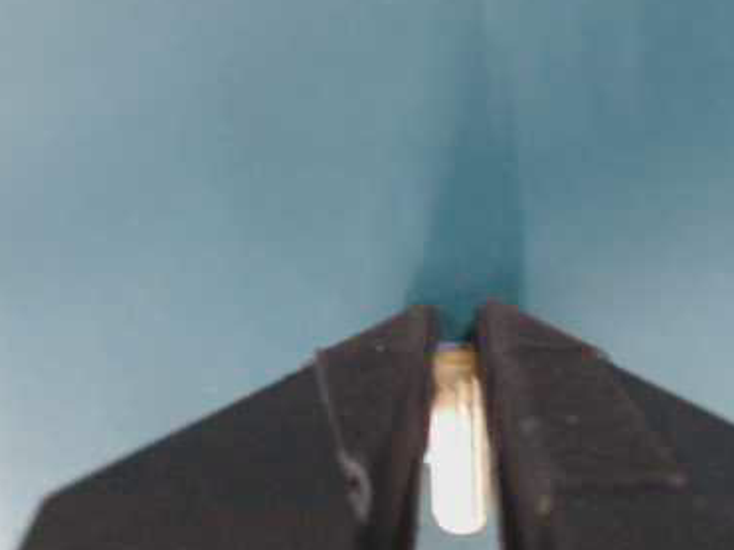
estimated depth of pixel (264, 105) (inches) = 7
pixel (604, 44)–pixel (169, 307) distance (inches) = 3
pixel (264, 105) distance from pixel (56, 99) (inches) = 1
